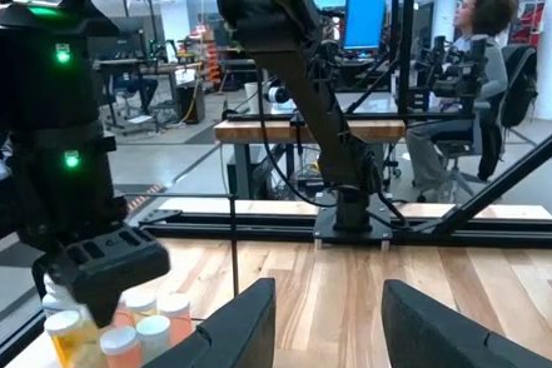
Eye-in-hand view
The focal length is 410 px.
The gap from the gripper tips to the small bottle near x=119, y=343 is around 0.262 meters.
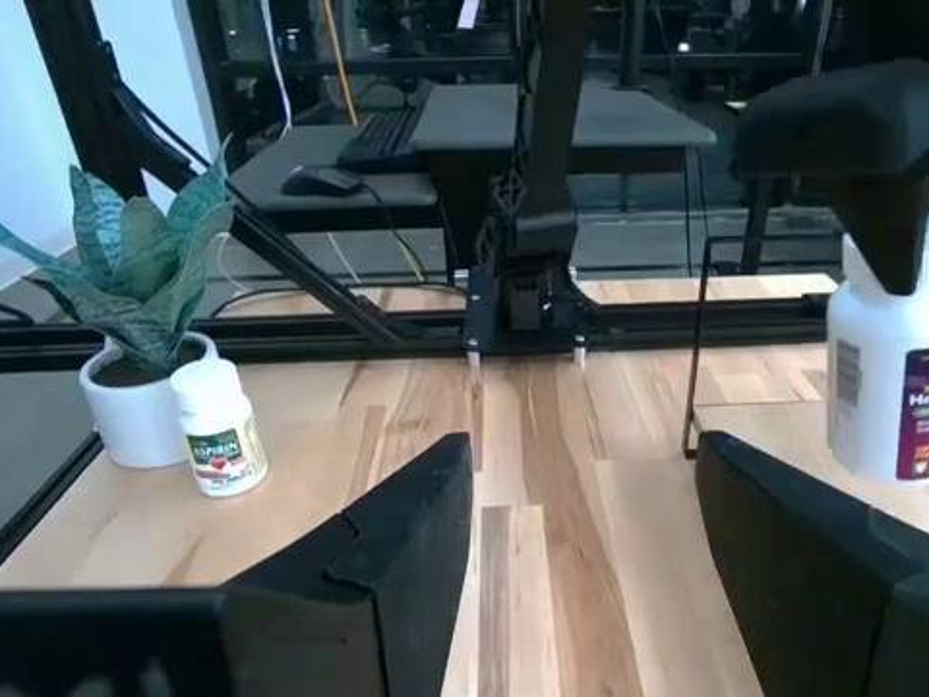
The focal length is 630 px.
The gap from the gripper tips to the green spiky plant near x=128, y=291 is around 0.448 meters.
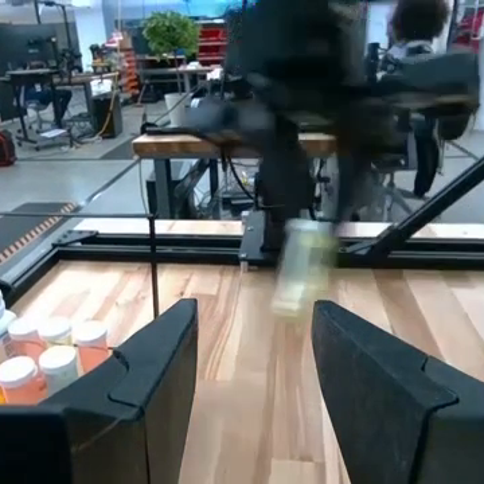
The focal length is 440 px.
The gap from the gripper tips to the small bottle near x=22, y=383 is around 0.263 meters.
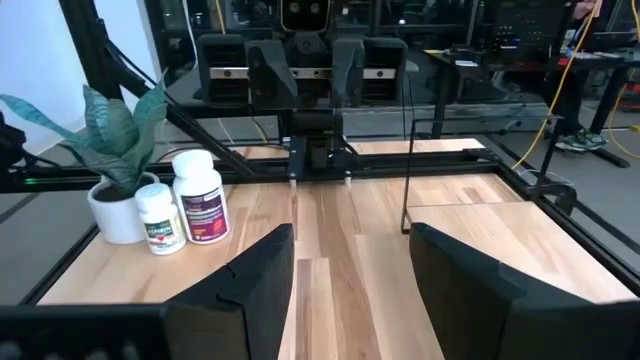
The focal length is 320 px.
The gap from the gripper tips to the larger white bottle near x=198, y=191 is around 0.373 meters.
